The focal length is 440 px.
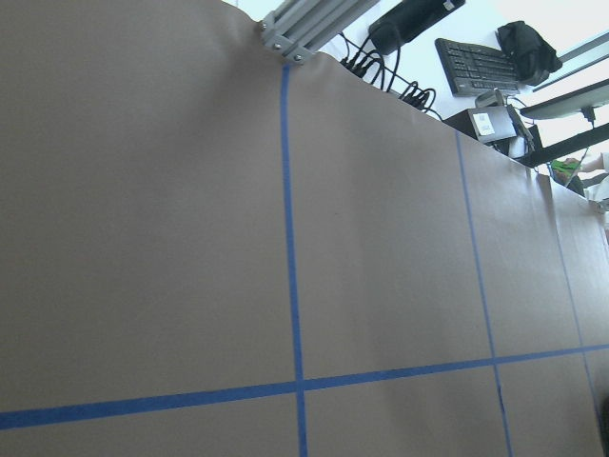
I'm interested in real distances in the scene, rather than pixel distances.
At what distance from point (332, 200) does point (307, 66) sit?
175mm

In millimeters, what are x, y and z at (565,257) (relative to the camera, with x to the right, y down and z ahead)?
(592, 61, 1000)

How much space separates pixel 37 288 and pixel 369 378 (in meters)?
0.338

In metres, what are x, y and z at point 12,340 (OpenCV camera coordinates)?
(-0.187, 0.070, 0.281)

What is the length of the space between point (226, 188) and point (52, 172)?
14.9cm

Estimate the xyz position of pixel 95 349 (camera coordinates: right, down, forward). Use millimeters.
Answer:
(-148, 84, 312)

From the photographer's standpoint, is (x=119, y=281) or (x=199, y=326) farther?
(x=199, y=326)

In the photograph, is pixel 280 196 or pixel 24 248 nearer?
pixel 24 248

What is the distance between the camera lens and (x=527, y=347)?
76.1 cm

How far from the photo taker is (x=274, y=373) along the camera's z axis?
1.332ft

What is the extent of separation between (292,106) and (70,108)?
245mm

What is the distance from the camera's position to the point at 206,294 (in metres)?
0.381

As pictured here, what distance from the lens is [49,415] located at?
0.931 ft

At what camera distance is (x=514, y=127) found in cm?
115.4

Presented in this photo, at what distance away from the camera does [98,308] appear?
320 mm

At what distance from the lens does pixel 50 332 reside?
11.66 inches

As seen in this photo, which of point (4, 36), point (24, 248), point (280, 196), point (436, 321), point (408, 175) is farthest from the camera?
point (408, 175)

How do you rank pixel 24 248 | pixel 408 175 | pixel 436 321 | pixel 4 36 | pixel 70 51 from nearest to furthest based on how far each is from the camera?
pixel 24 248, pixel 4 36, pixel 70 51, pixel 436 321, pixel 408 175

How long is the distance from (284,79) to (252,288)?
10.02 inches

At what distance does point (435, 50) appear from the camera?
1.074 meters

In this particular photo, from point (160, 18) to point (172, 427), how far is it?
363mm

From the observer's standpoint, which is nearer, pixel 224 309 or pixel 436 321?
pixel 224 309

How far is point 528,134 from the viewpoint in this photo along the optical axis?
122.4cm
